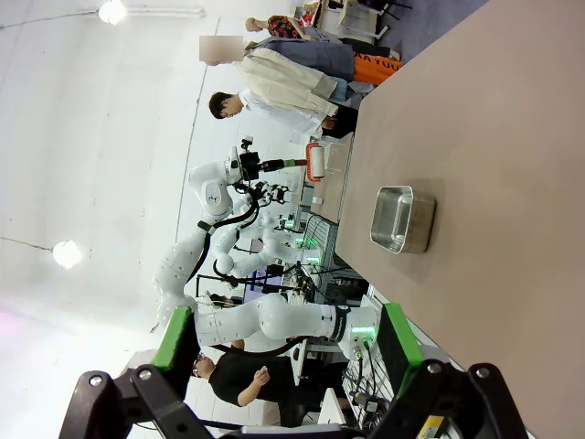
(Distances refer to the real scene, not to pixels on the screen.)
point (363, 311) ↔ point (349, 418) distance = 16.9 inches
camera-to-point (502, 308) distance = 14.1 inches
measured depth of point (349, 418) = 42.5 inches
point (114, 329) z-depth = 153.4 inches
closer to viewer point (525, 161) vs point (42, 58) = Point (525, 161)
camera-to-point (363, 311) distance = 42.6 inches
